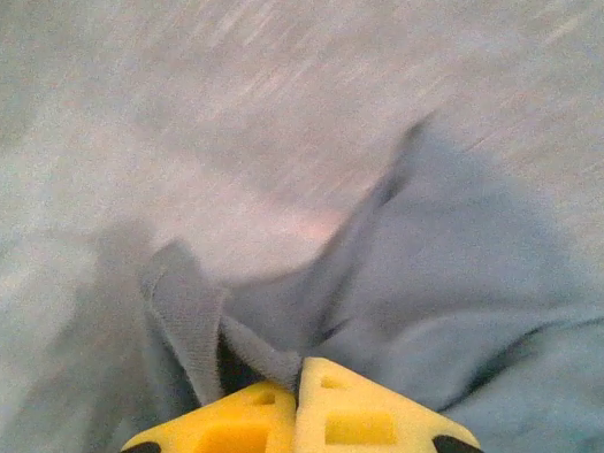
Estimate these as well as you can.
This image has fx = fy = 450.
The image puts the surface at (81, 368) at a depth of 225 millimetres.
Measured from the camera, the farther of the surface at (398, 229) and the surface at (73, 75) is the surface at (398, 229).
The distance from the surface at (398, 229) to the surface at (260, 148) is 104 millimetres.
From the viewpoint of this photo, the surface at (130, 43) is 239 millimetres away.
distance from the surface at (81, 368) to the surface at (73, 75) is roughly 150 millimetres
